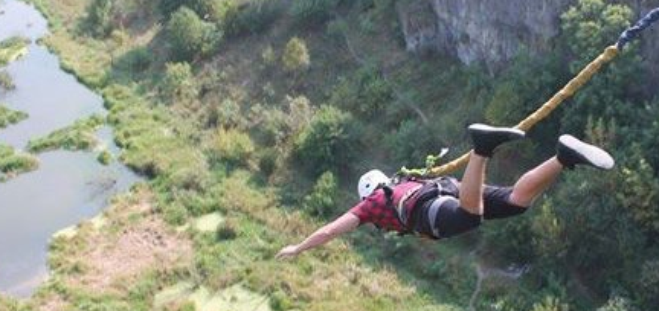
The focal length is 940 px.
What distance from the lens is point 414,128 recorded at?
28.4 meters

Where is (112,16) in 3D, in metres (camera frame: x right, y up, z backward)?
(-9.61, 6.21, -42.47)

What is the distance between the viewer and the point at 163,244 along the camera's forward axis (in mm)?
26844

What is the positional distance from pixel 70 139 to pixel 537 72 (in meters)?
16.2

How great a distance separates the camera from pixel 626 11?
24.1 meters

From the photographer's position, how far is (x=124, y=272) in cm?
2574

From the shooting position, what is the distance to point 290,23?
36.8 m

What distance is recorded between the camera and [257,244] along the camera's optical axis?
26.3 m

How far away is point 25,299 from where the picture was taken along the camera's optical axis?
2486 centimetres

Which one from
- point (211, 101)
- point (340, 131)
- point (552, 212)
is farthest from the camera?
point (211, 101)

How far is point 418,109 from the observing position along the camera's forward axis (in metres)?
30.3

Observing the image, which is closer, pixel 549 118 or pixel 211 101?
pixel 549 118

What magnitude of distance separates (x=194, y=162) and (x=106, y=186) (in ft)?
9.16

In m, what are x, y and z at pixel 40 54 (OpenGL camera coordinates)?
(-12.12, 4.29, -40.58)

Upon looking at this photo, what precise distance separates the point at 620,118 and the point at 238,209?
37.1ft

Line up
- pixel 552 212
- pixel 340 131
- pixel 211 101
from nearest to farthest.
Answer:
pixel 552 212 → pixel 340 131 → pixel 211 101

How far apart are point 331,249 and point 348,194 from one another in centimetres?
290

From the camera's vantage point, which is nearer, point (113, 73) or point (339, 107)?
point (339, 107)

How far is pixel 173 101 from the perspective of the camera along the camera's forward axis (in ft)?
115

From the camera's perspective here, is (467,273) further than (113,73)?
No

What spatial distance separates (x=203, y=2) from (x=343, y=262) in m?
17.7

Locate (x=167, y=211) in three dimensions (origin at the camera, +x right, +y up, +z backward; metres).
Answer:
(-4.74, -1.62, -28.15)

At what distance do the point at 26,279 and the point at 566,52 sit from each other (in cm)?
1581
